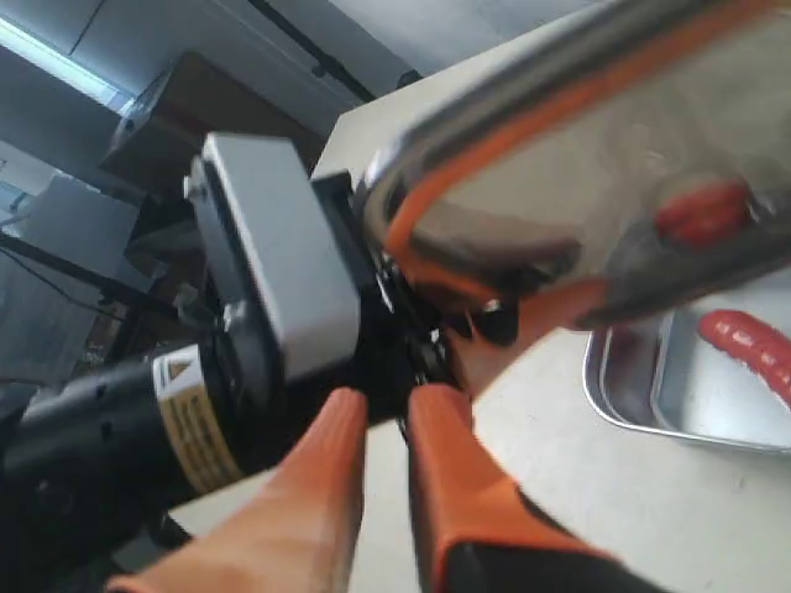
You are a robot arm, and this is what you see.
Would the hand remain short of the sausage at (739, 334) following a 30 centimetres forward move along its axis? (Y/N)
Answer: N
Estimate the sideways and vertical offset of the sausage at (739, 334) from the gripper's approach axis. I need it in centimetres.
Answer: right: 20.5 / down: 8.8
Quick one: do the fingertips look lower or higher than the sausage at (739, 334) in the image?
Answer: lower
